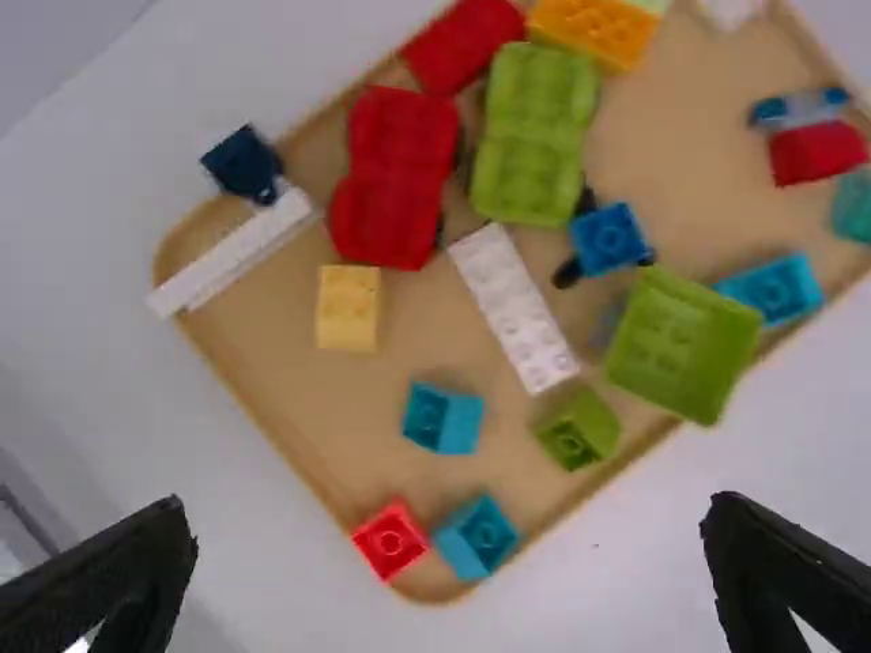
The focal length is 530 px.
sideways offset the pale yellow block near [350, 308] vs gripper
1: 53 mm left
2: 53 mm right
Answer:
1
am i left of the white block near [232, 252]
1: No
2: Yes
Answer:
1
The pale yellow block near [350, 308] — how far ahead of the fingertips along the approach axis?
1: 194 mm
2: 384 mm
Answer:
1
How far away along the pointing direction is the white block near [232, 252] from the gripper fingertips?
1: 187 mm
2: 115 mm
3: 305 mm
Answer:
1
